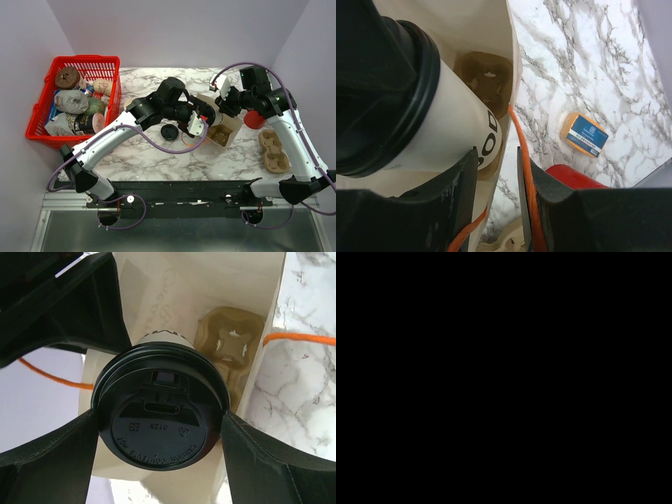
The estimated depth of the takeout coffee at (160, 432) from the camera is 14 cm.
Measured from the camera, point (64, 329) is 13 cm away.
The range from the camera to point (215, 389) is 14 cm.
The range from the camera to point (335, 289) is 35 cm.
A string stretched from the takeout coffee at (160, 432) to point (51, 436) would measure 6 cm.
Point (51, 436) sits 10 cm from the camera.
